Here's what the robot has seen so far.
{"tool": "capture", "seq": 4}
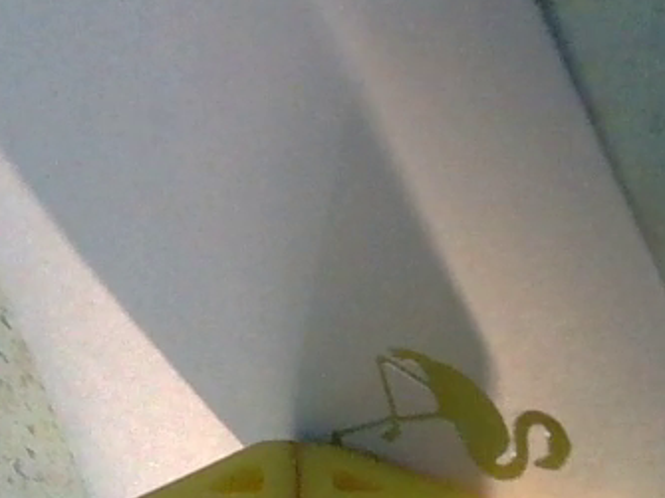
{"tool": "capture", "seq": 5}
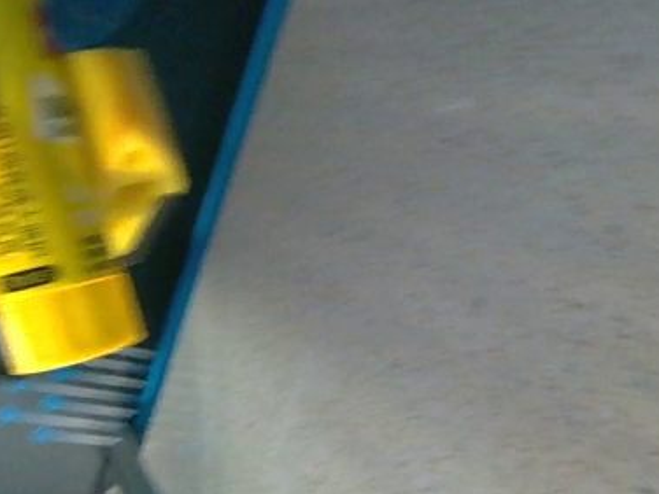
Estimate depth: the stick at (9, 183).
0.131 metres.

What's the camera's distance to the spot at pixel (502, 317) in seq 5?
0.351 metres.

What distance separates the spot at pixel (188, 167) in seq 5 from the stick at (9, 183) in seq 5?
0.635 metres.

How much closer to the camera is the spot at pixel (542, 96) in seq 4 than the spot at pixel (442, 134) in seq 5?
0.374 metres.

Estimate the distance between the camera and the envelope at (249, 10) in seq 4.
0.078 metres.

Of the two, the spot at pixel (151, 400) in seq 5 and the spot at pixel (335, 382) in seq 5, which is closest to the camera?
The spot at pixel (335, 382) in seq 5.

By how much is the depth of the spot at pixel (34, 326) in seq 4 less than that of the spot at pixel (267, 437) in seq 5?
0.383 metres.

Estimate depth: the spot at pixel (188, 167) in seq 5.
0.755 metres.

